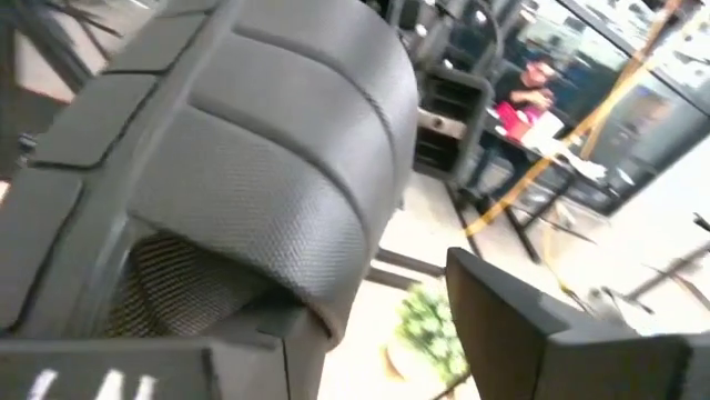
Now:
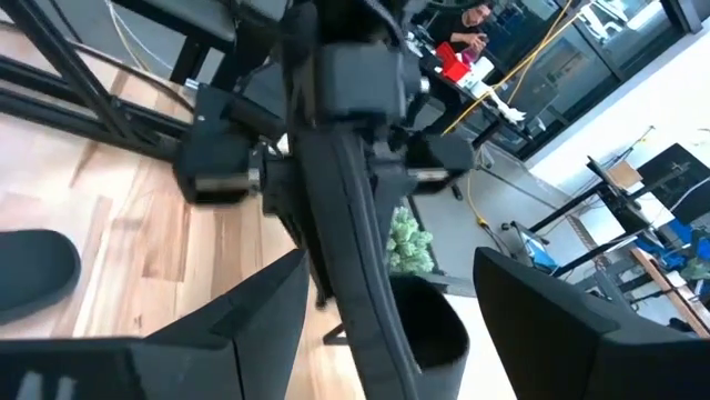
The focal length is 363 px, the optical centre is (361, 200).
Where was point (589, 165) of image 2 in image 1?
[698, 221]
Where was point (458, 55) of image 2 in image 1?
[519, 112]
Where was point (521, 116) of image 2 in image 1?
[602, 172]
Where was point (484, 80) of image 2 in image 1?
[552, 136]
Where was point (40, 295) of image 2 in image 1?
hidden
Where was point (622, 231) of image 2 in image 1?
out of view
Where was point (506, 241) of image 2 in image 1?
[598, 309]
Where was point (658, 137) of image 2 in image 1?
out of view
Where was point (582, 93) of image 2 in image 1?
[672, 140]
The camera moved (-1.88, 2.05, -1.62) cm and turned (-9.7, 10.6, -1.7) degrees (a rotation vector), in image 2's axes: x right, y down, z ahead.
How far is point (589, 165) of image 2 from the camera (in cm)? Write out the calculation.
Match in image 1: (698, 221)
Lens distortion: small
With the camera's turn undone = (698, 221) rotated by (9.7, -10.6, 1.7) degrees = (591, 168)
Parallax in y = 168 - 165 = 3 px, too small to triangulate
Depth by eye ≈ 306.5 cm
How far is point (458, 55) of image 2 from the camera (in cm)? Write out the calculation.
Match in image 1: (519, 112)
Lens distortion: small
With the camera's turn undone = (519, 112) rotated by (9.7, -10.6, 1.7) degrees = (454, 55)
Parallax in x = 454 - 458 = -4 px, too small to triangulate
Depth by eye ≈ 239.2 cm
